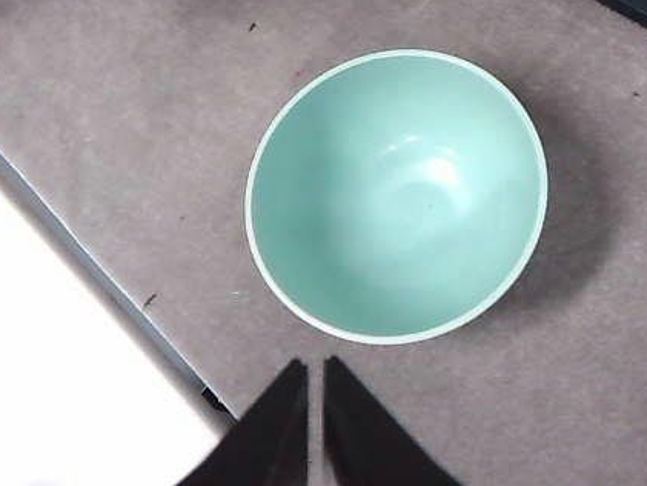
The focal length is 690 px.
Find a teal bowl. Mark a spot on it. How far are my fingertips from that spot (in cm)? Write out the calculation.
Where the fingertips would meet: at (317, 381), depth ~ 12.3 cm
Teal bowl: at (397, 186), depth ~ 32.3 cm
Forward = object depth - fingertip depth = 32.3 - 12.3 = 20.0 cm
Right of the fingertips ~ 3.9 cm
Down from the fingertips ~ -4.3 cm
Total distance = sqrt(forward**2 + right**2 + down**2) = sqrt(20.0**2 + 3.9**2 + (-4.3)**2) = 20.8 cm
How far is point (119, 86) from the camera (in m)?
0.400
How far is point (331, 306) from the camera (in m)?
0.287
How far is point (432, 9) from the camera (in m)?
0.346
